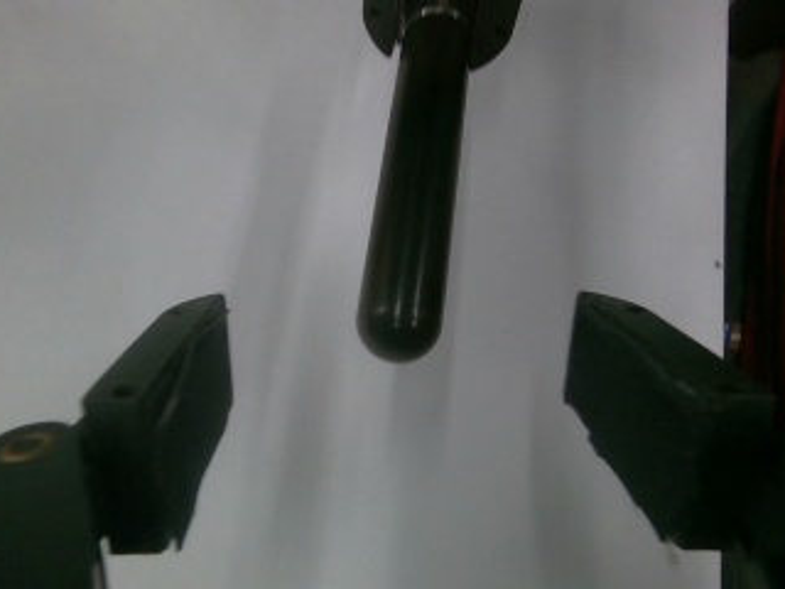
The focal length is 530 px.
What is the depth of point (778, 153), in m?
0.26
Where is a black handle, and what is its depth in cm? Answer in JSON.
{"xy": [408, 256], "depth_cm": 10.2}
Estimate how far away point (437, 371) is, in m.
0.16
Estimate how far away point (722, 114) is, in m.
0.19
